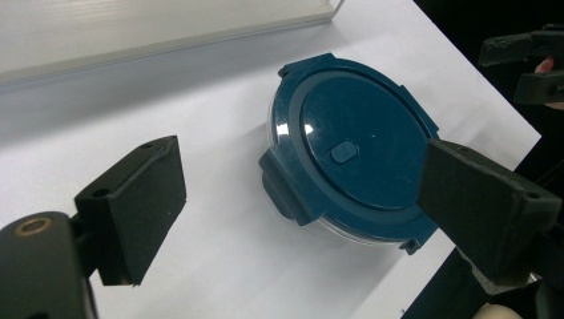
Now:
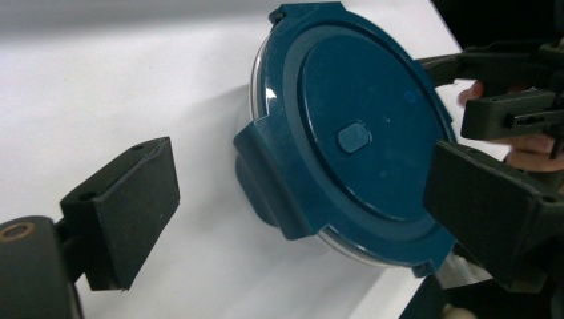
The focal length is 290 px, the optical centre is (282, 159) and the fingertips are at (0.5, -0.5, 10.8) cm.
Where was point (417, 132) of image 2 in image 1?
[401, 142]
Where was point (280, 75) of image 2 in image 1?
[286, 114]
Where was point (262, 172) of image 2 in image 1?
[278, 181]
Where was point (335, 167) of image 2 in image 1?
[330, 174]
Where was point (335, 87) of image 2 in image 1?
[329, 116]
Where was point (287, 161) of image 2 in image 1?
[294, 172]
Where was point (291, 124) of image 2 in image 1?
[296, 147]
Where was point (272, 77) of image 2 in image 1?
[280, 117]
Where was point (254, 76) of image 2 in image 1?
[269, 117]
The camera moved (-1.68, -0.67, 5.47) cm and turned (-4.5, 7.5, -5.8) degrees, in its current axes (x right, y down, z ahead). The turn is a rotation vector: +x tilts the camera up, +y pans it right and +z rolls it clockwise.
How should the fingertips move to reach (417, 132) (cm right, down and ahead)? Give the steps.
Match in image 1: (401, 142)
Lens distortion: small
With the camera's turn undone = (401, 142) rotated by (4.5, -7.5, 5.8) degrees = (361, 130)
Shift in x = 361 - 417 = -56 px
Pixels from centre = 361 - 282 = 79 px
Depth = (focal length * move right - pixels from centre * move ahead) / shift = (290 * (-1.68) - 79 * 5.47) / (-56) = (-487.2 - 432.13) / (-56) = -919.33 / (-56) = 16.4 cm
Right of the camera = (x - centre x) * depth / focal length = (417 - 282) * 16.4 / 290 = 7.6 cm
Down from the camera = (y - centre y) * depth / focal length = (132 - 159) * 16.4 / 290 = -1.5 cm
From the fingertips = (right, down, depth) - fingertips = (7.6, -1.5, 16.4) - (0.5, -0.5, 10.8) = (7.1, -1.0, 5.6) cm
Between the fingers? no
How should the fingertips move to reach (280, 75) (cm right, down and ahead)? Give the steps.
Match in image 1: (286, 114)
Lens distortion: small
With the camera's turn undone = (286, 114) rotated by (4.5, -7.5, 5.8) degrees = (254, 89)
Shift in x = 254 - 280 = -26 px
Pixels from centre = 254 - 282 = -28 px
Depth = (focal length * move right - pixels from centre * move ahead) / shift = (290 * (-1.68) - (-28) * 5.47) / (-26) = (-487.2 - (-153.16)) / (-26) = -334.04 / (-26) = 12.8 cm
Right of the camera = (x - centre x) * depth / focal length = (280 - 282) * 12.8 / 290 = -0.1 cm
Down from the camera = (y - centre y) * depth / focal length = (75 - 159) * 12.8 / 290 = -3.7 cm
From the fingertips = (right, down, depth) - fingertips = (-0.1, -3.7, 12.8) - (0.5, -0.5, 10.8) = (-0.6, -3.2, 2.0) cm
Between the fingers? no
